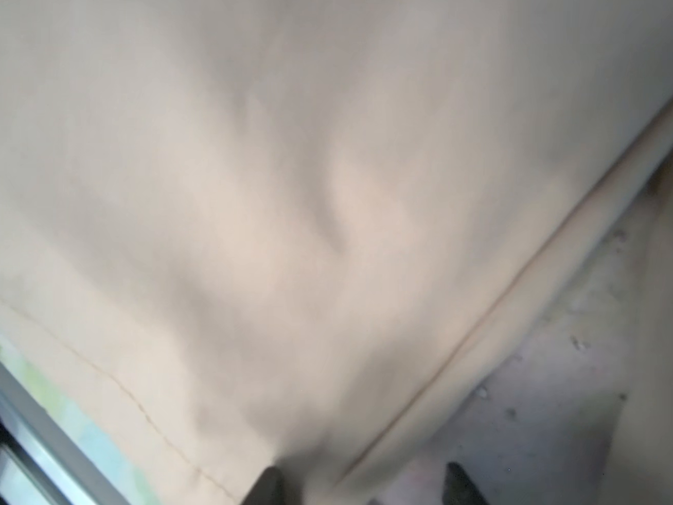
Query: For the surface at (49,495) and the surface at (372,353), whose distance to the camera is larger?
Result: The surface at (49,495)
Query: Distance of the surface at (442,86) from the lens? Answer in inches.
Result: 3.3 inches
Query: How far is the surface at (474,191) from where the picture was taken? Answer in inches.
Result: 3.2 inches
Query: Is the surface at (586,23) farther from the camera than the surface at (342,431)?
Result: No
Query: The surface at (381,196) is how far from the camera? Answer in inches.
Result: 3.5 inches
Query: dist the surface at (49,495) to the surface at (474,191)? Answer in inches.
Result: 8.0 inches
